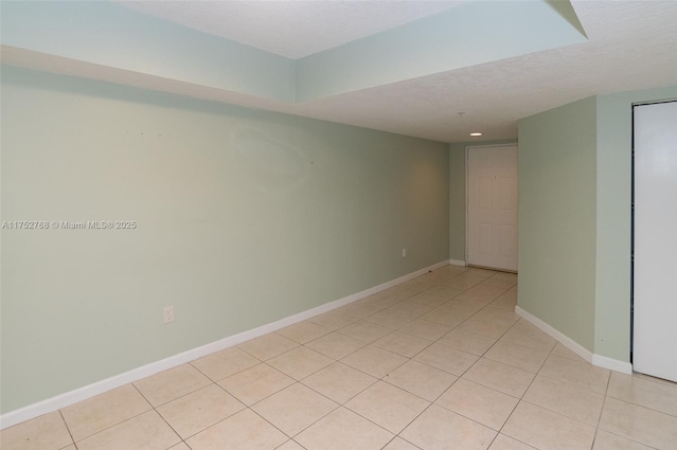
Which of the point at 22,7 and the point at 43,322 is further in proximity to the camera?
the point at 43,322

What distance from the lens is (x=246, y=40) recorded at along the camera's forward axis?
8.76ft

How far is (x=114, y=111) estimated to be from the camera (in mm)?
2505

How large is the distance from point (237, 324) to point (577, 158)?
3.28 meters

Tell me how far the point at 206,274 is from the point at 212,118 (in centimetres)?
132

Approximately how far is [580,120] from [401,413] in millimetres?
2698

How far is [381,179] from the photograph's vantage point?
4895mm

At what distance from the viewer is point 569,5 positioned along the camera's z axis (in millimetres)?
1822

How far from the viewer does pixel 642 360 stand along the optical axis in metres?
2.72

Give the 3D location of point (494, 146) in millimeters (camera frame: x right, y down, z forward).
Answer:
(2523, -1270, 5871)

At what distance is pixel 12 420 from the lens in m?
2.17

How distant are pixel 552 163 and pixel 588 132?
0.51 meters

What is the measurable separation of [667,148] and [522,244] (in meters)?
1.58

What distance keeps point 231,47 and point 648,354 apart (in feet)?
12.6

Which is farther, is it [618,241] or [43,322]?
[618,241]

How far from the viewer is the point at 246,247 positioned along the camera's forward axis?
3346 millimetres

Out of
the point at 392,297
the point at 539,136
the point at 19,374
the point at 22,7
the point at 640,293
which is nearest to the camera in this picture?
the point at 22,7

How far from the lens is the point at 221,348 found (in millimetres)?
3191

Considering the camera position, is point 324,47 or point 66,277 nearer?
point 66,277

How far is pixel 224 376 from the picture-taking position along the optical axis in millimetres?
2751

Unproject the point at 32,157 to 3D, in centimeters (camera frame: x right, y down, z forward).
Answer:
(-186, -41, 220)

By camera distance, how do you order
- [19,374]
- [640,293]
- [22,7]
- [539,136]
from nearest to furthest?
1. [22,7]
2. [19,374]
3. [640,293]
4. [539,136]

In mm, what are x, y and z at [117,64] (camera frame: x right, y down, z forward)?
(-1315, -955, 2152)
